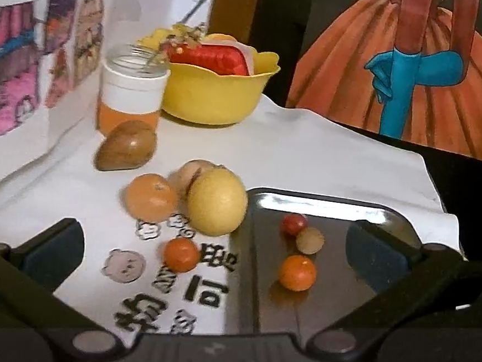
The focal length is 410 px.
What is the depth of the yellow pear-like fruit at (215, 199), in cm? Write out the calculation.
Actual size ≈ 6.1 cm
Opposite edges: (206, 170), (227, 233)
Size in the image = √((227 - 206)² + (233 - 170)²) = 66 px
Distance = focal length × actual size / size in the image = 410 × 6.1 / 66 = 37.9 cm
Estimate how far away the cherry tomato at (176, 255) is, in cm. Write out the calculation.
Actual size ≈ 3.0 cm
Opposite edges: (163, 255), (199, 255)
Size in the image = 199 - 163 = 36 px
Distance = focal length × actual size / size in the image = 410 × 3.0 / 36 = 34.2 cm
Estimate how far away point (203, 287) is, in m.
0.318
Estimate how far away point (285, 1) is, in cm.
89.1
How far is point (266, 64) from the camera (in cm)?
63.0
